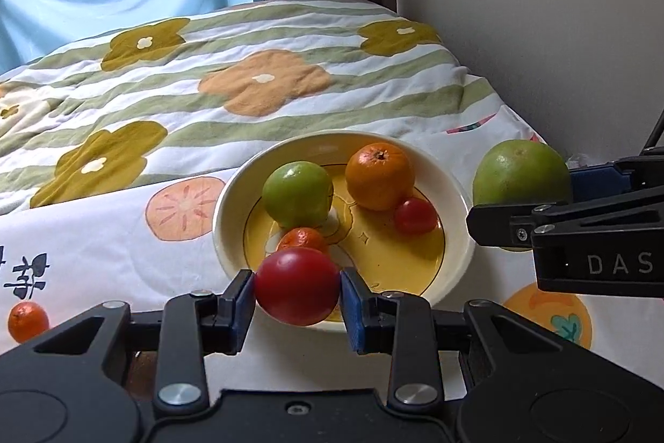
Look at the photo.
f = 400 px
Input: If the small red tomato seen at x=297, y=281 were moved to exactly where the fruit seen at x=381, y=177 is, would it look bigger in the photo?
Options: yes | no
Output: no
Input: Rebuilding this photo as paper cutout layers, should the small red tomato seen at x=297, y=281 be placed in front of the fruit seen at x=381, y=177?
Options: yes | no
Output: yes
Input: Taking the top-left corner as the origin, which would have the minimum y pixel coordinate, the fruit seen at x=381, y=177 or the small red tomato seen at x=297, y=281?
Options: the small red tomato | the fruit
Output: the fruit
